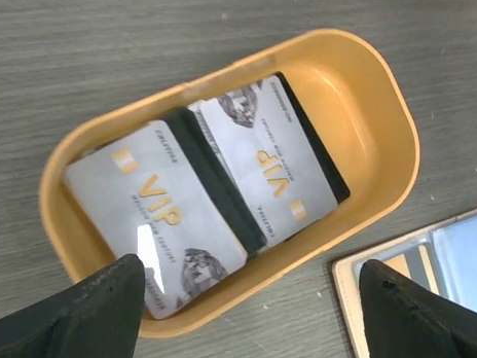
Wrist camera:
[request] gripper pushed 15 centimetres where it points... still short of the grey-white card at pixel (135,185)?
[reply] nope
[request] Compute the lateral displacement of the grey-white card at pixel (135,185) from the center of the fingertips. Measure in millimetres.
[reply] The horizontal offset in the image from the tool tip to the grey-white card at pixel (135,185) is 57 millimetres to the left.
